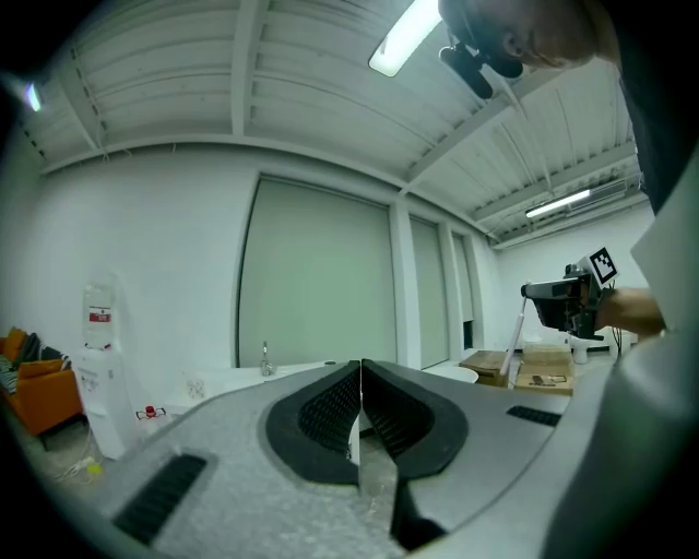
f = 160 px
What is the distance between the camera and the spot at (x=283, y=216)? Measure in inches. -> 56.9 inches.
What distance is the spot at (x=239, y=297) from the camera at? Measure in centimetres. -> 117.2 centimetres.
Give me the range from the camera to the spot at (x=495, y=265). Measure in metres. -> 3.136 metres.
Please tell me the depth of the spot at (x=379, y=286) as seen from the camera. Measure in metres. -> 1.780 metres.
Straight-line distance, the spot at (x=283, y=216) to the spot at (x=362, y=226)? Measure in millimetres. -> 856 millimetres.
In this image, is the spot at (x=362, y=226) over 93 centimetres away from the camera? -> Yes.
